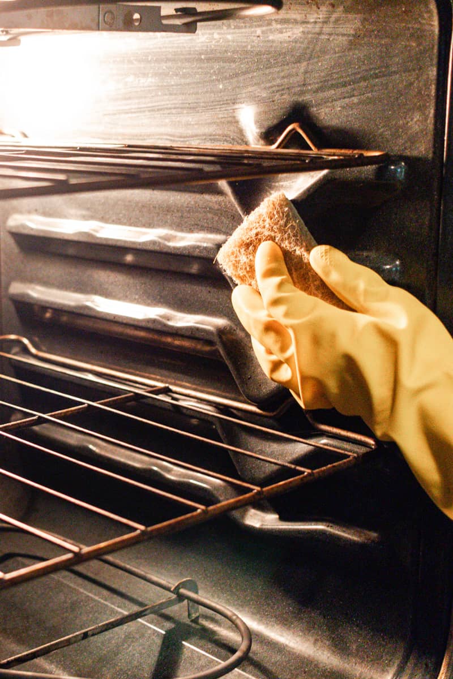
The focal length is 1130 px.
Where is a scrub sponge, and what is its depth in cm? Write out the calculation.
Position in the image: (286, 239)
Endpoints: (238, 227), (347, 306)
Apparent size = √((347 - 238)² + (306 - 227)²) = 135 px
Real size ≈ 9.5 cm
Distance from the camera = focal length × real size / apparent size = 1130 × 9.5 / 135 = 79.5 cm
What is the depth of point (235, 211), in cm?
89.9
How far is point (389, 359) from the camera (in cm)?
72.6
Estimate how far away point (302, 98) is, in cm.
82.8
